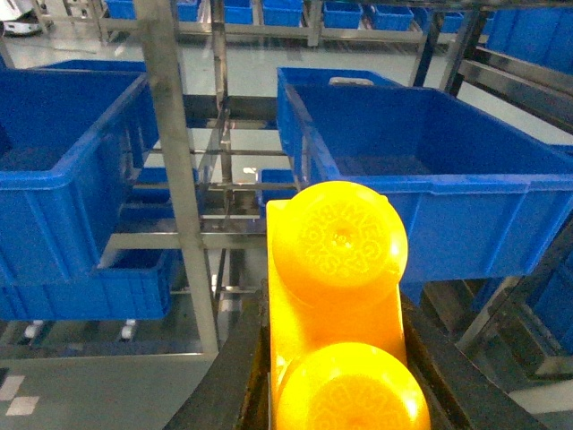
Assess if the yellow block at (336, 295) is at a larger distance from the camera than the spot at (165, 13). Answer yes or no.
no
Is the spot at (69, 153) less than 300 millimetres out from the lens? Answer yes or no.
no
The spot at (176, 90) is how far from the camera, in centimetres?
46 centimetres
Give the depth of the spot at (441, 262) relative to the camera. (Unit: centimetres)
50 centimetres
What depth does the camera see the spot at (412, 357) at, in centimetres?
8 centimetres
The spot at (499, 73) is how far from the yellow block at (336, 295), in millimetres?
1130 millimetres
